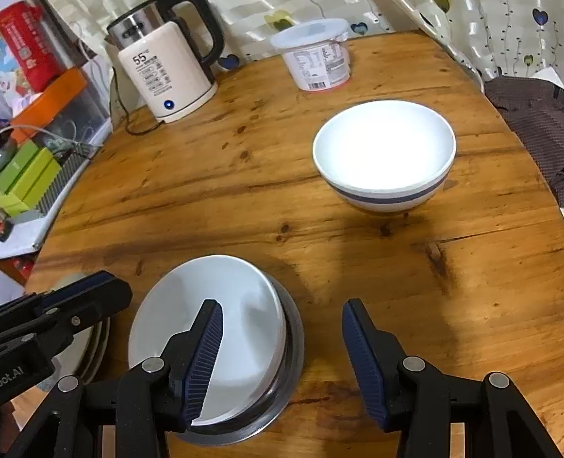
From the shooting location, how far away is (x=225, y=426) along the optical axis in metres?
0.136

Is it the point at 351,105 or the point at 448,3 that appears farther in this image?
the point at 448,3

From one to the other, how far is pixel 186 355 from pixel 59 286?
32.7 centimetres

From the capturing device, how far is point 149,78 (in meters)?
0.451

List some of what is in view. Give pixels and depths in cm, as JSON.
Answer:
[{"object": "striped bowl", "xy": [385, 154], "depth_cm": 24.6}]

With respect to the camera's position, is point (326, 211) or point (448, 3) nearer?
point (326, 211)

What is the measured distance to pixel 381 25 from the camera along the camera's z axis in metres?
0.521

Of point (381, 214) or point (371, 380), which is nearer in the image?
point (371, 380)

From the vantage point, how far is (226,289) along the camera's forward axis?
0.621 feet

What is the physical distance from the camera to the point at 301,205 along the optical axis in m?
0.281

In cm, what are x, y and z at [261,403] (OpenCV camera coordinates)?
(-1.0, 9.1, 13.6)

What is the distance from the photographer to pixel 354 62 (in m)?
0.437

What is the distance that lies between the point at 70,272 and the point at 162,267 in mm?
199

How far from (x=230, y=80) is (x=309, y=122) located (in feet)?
0.959

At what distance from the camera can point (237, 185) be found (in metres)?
0.332

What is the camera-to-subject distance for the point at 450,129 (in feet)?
0.629

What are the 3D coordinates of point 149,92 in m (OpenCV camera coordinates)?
(-0.249, -0.255, 0.478)

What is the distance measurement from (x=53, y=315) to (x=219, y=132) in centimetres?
36.6
